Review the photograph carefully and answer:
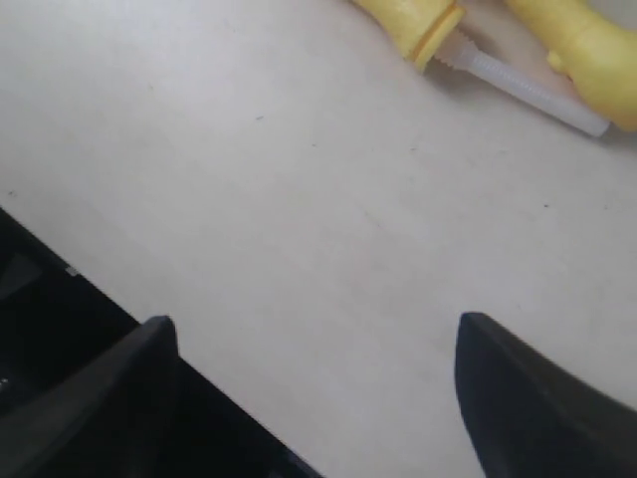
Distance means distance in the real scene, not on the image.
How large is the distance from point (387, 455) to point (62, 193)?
0.28 m

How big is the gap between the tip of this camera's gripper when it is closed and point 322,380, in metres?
0.20

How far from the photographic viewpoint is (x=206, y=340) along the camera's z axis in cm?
32.5

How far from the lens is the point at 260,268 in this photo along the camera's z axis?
315mm

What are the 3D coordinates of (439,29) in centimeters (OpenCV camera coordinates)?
(6.2, -9.6, 25.1)

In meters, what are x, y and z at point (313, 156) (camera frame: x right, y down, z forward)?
(-0.002, -0.039, 0.304)

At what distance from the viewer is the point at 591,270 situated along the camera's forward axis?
27.3cm

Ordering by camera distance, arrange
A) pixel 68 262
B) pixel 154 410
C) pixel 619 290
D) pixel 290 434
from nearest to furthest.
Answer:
pixel 154 410 < pixel 619 290 < pixel 290 434 < pixel 68 262

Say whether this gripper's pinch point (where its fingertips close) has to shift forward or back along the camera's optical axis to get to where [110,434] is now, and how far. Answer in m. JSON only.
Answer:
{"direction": "back", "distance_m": 0.035}

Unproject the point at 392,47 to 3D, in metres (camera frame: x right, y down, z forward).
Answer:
(0.045, -0.101, 0.290)

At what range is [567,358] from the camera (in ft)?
0.91

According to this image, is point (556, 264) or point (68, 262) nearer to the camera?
point (556, 264)

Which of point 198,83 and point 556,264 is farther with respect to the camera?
point 198,83

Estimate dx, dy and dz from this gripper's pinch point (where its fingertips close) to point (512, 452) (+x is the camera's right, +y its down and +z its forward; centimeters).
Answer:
(3.7, 1.1, -2.8)

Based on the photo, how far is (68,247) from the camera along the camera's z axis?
0.34 metres

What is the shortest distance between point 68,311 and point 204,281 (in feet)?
0.36

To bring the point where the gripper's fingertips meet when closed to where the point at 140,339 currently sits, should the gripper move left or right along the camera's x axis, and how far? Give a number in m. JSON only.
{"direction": "left", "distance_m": 0.036}

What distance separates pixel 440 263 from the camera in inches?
11.43

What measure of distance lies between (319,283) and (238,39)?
162mm

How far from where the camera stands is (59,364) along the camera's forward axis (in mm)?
353

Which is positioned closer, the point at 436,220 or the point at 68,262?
the point at 436,220

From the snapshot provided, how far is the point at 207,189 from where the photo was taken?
32.0 cm

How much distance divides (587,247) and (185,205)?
0.24 meters

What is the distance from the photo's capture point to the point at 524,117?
10.93 inches

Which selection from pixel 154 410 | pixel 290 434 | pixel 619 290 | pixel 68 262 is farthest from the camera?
pixel 68 262

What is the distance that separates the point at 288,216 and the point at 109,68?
0.515 ft

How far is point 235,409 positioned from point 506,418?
0.865 feet
